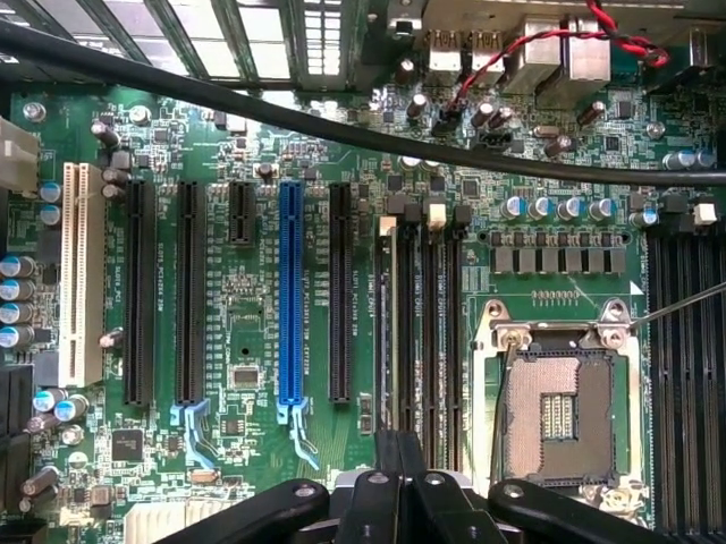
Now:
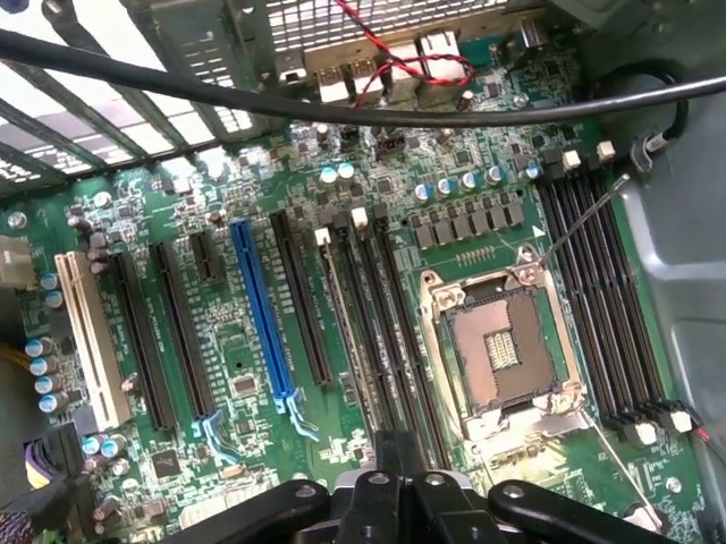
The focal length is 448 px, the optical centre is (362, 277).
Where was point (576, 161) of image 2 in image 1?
[711, 217]
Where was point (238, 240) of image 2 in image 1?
[286, 204]
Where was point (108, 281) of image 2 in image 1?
[119, 211]
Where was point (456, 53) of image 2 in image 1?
[606, 50]
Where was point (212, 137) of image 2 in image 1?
[288, 76]
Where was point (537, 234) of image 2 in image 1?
[633, 291]
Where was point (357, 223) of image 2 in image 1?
[432, 222]
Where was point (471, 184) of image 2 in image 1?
[574, 212]
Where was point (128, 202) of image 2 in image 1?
[169, 125]
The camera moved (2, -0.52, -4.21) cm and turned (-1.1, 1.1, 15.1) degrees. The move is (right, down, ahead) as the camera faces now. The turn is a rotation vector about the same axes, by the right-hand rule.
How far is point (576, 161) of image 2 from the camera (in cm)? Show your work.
In image 1: (711, 217)
Lens distortion: small
Without the rotation = (711, 217) rotated by (1.1, -1.1, -15.1) degrees = (671, 122)
Parallax in x = 671 − 576 = 95 px
Pixels from centre = 671 − 362 = 309 px
Depth = (focal length × move right − pixels from centre × move ahead) / parallax = (448 × 2 − 309 × (-4.21)) / 95 = (896 − (-1300.89)) / 95 = 2196.89 / 95 = 23.1 cm
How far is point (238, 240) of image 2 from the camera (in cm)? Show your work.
In image 1: (286, 204)
Lens distortion: small
Without the rotation = (286, 204) rotated by (1.1, -1.1, -15.1) degrees = (259, 219)
Parallax in x = 259 − 238 = 21 px
Pixels from centre = 259 − 362 = -103 px
Depth = (focal length × move right − pixels from centre × move ahead) / parallax = (448 × 2 − (-103) × (-4.21)) / 21 = (896 − 433.63) / 21 = 462.37 / 21 = 22.0 cm
